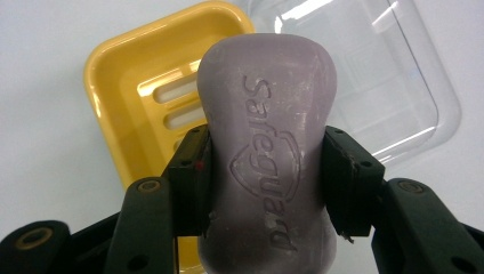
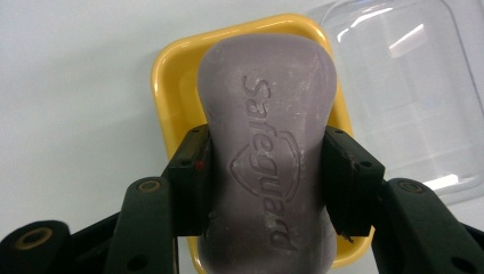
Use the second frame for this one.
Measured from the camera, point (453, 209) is 15.4 cm away.
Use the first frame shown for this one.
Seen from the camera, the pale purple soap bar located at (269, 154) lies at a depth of 6.9 cm.
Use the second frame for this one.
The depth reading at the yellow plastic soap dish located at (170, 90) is 13.1 cm.
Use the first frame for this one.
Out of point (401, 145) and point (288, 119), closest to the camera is point (288, 119).
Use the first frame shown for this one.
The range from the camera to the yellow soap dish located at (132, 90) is 14.8 cm.
